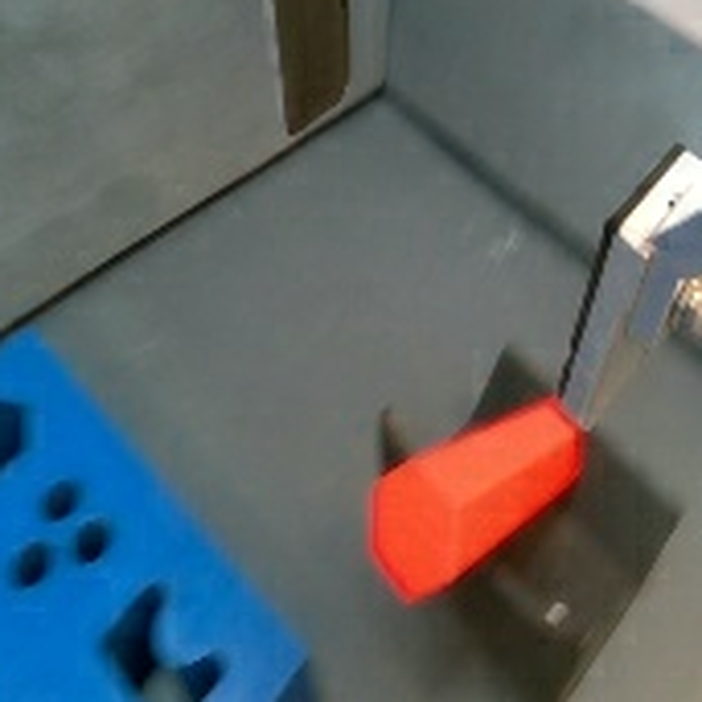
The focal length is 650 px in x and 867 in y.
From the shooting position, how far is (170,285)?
472mm

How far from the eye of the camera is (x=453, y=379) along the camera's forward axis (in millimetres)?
418

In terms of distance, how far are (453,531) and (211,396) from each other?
0.229 m

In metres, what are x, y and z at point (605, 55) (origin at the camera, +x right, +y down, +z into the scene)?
(0.190, -0.166, 0.467)

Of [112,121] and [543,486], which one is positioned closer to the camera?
[543,486]

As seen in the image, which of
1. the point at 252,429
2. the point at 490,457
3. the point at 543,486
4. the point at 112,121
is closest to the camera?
the point at 490,457

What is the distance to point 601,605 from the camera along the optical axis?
0.327 m

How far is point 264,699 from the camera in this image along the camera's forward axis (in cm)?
27.0

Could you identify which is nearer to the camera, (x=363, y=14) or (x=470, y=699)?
(x=470, y=699)

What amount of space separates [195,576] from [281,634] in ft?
0.152

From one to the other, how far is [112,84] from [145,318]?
0.134m

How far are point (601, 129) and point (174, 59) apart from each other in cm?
32.4

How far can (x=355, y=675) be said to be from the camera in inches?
12.72

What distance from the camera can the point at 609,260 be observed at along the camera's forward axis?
0.103 meters

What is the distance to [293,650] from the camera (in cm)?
28.0

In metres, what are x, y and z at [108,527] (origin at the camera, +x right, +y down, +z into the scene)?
(-0.116, 0.064, 0.317)

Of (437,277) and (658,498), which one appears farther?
(437,277)

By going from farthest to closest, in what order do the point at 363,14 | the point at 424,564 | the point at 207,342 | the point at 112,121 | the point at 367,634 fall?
the point at 363,14, the point at 112,121, the point at 207,342, the point at 367,634, the point at 424,564

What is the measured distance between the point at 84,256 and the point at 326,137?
211 mm

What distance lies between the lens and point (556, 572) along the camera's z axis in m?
0.338

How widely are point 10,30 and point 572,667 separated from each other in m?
0.456

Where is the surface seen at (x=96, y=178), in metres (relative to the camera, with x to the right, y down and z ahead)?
(-0.182, -0.093, 0.472)

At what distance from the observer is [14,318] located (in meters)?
0.448
